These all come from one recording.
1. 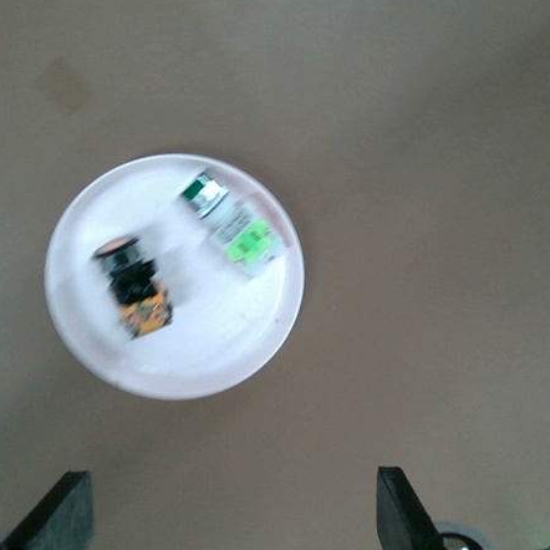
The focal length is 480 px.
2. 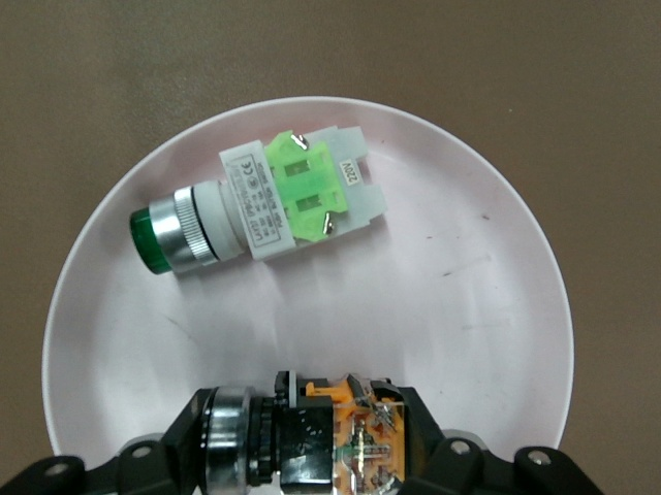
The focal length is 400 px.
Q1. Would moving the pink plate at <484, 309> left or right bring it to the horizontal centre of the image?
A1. left

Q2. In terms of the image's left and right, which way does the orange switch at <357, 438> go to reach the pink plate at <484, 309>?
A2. right

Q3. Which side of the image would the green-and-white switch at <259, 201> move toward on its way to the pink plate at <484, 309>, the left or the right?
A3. right

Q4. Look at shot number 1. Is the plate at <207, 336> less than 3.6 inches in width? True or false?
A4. False

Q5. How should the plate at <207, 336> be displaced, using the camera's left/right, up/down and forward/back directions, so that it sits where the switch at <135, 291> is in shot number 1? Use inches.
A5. left: 1.8, up: 1.4, back: 1.9

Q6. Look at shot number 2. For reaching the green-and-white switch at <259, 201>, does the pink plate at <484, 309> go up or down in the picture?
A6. up

